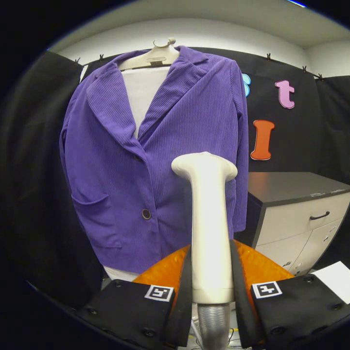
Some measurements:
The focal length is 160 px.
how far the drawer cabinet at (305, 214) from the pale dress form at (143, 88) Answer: 0.593m.
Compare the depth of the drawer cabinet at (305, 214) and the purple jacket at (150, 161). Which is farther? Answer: The drawer cabinet.
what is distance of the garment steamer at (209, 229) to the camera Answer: 0.119m.
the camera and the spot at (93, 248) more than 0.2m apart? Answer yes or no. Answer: Yes.
